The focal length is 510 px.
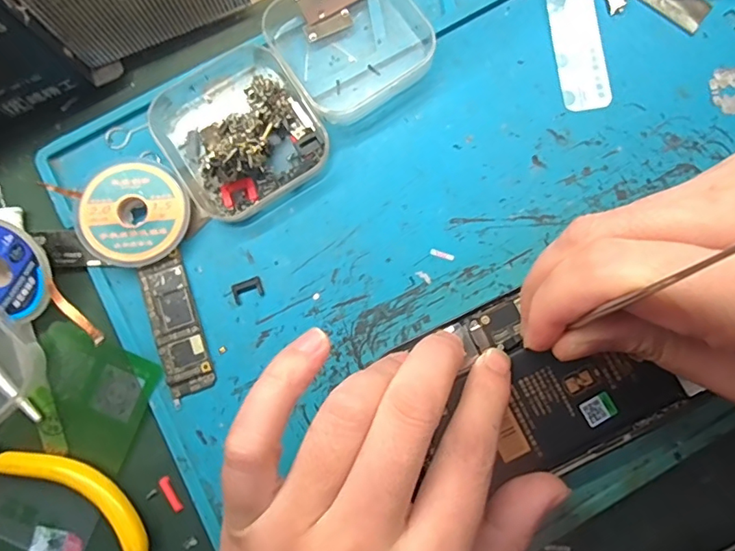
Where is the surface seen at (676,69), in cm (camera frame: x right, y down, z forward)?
(14.1, -9.4, 22.2)

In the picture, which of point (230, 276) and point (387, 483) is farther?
point (230, 276)

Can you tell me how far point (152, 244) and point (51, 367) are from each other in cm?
6.6

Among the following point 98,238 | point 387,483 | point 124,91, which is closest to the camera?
point 387,483

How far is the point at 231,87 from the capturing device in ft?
0.732

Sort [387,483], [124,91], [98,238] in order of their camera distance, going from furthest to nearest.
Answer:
1. [124,91]
2. [98,238]
3. [387,483]

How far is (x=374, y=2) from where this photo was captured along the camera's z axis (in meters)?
0.226

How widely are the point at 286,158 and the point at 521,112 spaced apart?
108mm

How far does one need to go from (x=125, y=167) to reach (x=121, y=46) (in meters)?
0.057

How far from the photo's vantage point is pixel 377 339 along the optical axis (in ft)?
0.704

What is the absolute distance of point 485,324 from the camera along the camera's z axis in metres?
0.208

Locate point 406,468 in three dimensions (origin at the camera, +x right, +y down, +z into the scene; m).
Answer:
(0.012, 0.056, 0.152)

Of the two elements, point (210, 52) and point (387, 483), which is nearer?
point (387, 483)

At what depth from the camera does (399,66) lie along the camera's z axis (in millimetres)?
222

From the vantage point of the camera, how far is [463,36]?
227mm

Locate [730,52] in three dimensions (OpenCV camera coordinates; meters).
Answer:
(0.167, -0.103, 0.222)

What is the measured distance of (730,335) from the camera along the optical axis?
0.122m

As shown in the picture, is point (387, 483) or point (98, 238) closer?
point (387, 483)

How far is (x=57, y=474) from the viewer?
206 mm

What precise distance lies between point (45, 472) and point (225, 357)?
7.9cm

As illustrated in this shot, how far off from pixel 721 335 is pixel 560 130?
0.127 meters

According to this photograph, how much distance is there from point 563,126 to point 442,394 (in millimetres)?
135

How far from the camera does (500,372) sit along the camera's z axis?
0.637 feet
